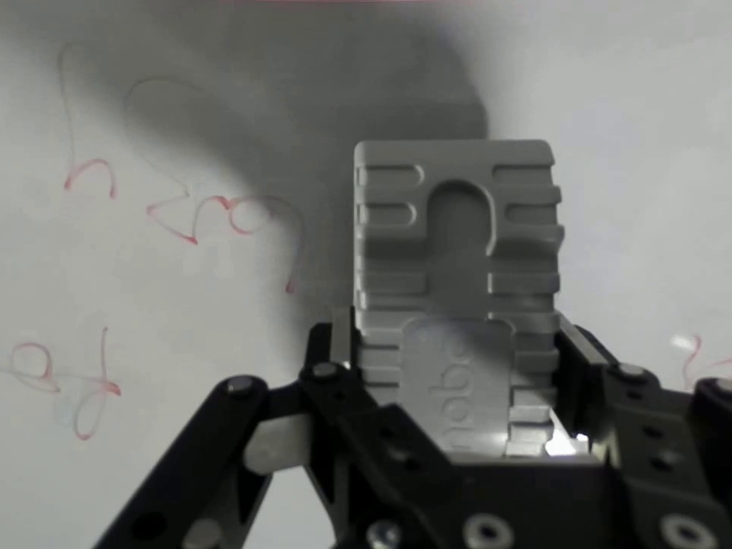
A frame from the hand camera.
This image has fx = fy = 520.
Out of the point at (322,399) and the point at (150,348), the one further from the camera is the point at (150,348).
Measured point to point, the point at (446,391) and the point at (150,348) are 5.5 in apart.
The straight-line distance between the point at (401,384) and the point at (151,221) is 5.0 in.
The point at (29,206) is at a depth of 8.0 in.
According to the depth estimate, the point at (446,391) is 5.7 in from the camera.
